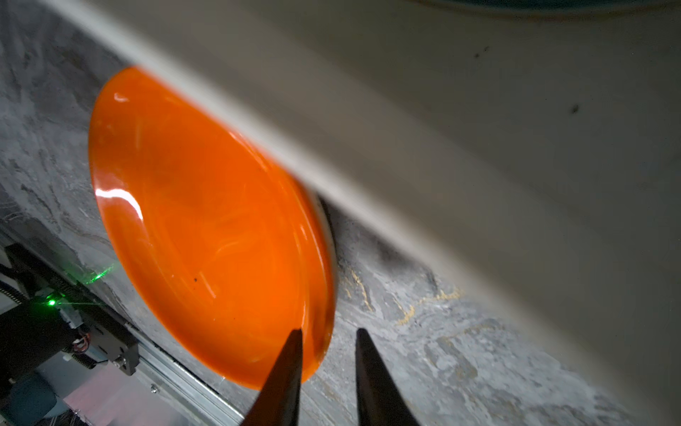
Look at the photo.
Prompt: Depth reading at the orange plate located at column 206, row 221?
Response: Roughly 13.2 cm

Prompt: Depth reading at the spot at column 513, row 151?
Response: Roughly 7.7 cm

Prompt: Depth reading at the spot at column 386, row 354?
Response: Roughly 13.3 cm

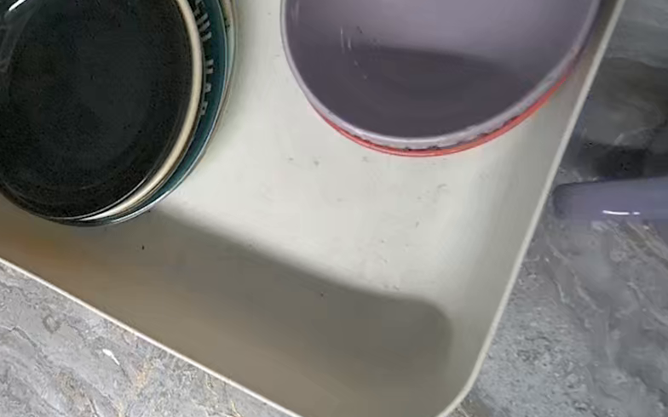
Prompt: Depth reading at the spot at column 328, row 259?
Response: Roughly 33.9 cm

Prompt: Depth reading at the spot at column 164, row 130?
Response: Roughly 30.3 cm

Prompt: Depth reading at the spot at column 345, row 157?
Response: Roughly 34.0 cm

